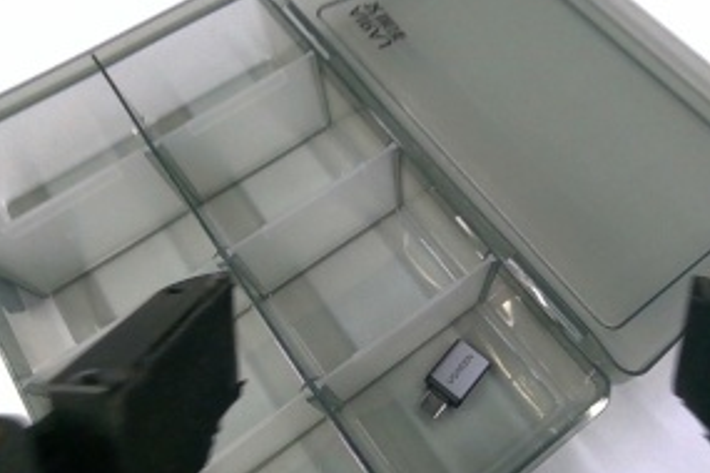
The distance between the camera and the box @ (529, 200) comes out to 208 millimeters.
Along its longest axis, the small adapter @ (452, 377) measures 26 millimeters.
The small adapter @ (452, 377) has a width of 13 millimeters.
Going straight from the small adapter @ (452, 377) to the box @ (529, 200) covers 76 millimeters.
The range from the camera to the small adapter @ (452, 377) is 177 millimeters.
